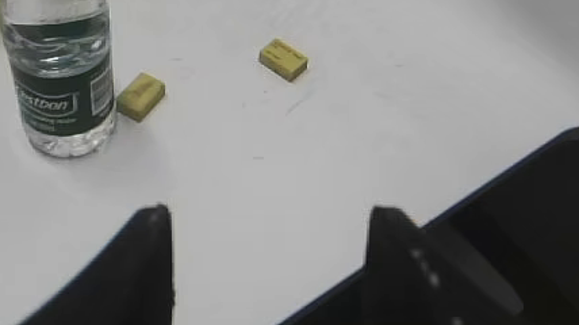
Looking at the image, is the yellow eraser @ column 278, row 56 situated on the gripper's left or right?
a) right
b) left
-> a
What is the remaining forward travel for the fingers to reach the bottle?
a) 12.0 centimeters
b) 6.1 centimeters
c) 3.1 centimeters
d) 23.6 centimeters
-> d
how far left-right is the bottle relative to the hand
a) 10.7 centimeters left
b) 10.7 centimeters right
-> a
How much more must the gripper move forward for its fingers to be level with the yellow eraser @ column 278, row 56?
a) 62.7 centimeters
b) 12.7 centimeters
c) 21.6 centimeters
d) 36.8 centimeters
-> d
